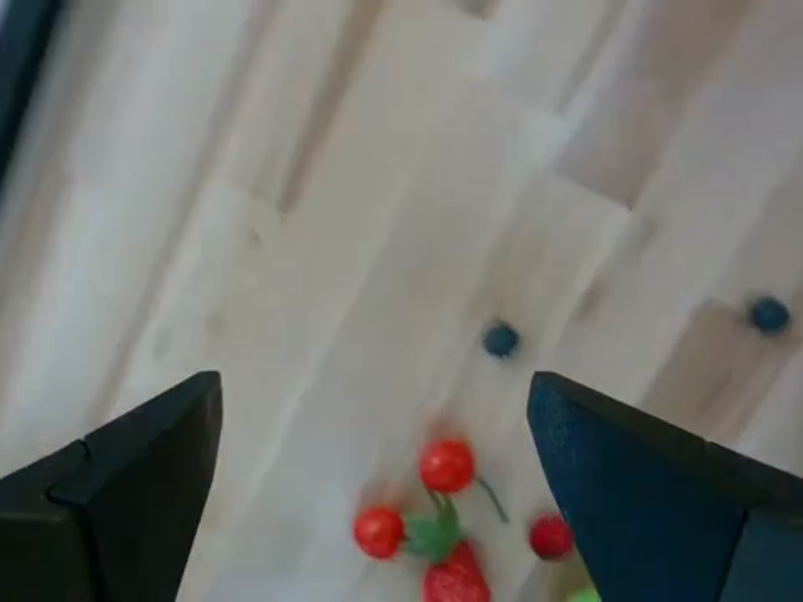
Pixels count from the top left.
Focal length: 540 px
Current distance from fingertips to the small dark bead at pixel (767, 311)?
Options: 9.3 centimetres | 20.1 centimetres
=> 20.1 centimetres
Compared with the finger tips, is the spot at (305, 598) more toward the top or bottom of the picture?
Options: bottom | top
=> bottom
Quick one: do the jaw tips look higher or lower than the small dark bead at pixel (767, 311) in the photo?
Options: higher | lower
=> lower
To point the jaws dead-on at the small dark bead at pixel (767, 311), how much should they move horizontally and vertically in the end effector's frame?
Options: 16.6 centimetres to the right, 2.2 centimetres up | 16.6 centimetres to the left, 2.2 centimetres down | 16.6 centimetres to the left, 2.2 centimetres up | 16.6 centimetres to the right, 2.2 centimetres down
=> 16.6 centimetres to the right, 2.2 centimetres down
